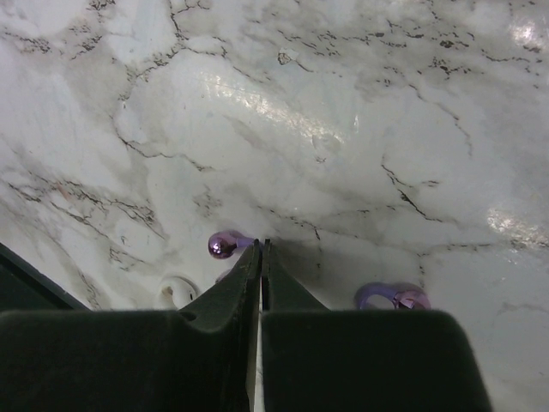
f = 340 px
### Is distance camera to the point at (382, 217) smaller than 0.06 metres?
no

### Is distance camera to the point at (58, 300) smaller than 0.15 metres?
no

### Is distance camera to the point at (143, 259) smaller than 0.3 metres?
yes

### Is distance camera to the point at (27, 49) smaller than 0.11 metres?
no

